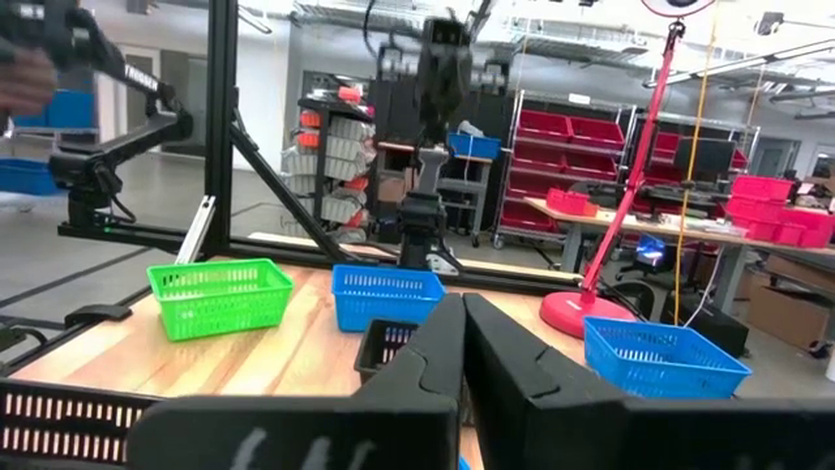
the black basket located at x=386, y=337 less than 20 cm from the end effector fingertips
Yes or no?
No.
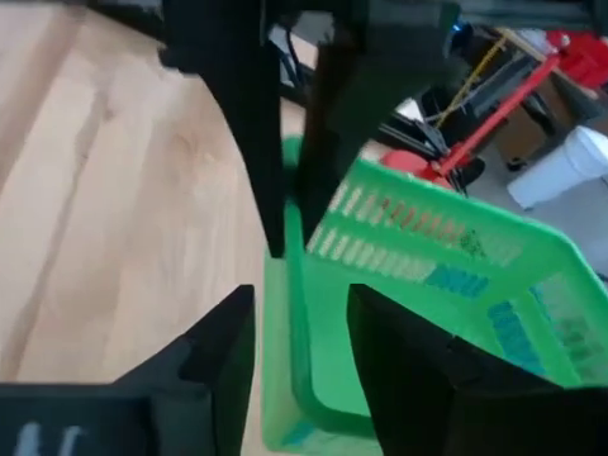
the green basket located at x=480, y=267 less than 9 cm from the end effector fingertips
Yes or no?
No.
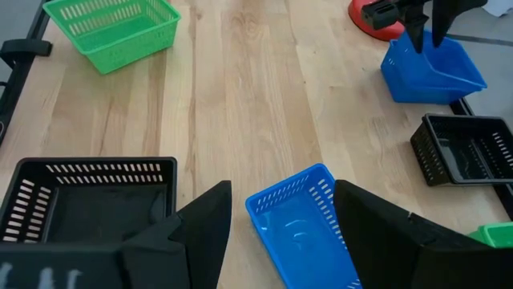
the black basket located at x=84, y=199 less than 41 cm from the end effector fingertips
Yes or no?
Yes.
